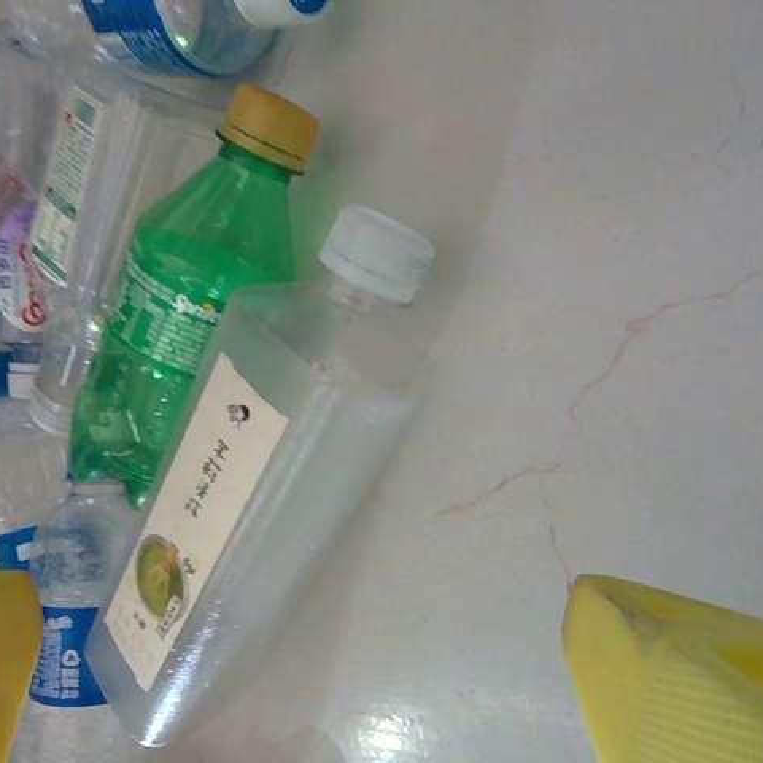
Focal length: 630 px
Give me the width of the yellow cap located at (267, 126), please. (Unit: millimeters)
Best guess: 18 mm.
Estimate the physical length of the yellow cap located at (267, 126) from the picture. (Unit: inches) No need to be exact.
I make the yellow cap located at (267, 126) about 1 in.
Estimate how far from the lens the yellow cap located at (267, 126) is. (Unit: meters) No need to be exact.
Looks like 0.20 m.
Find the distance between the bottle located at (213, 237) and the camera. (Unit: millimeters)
Estimated at 204 mm.
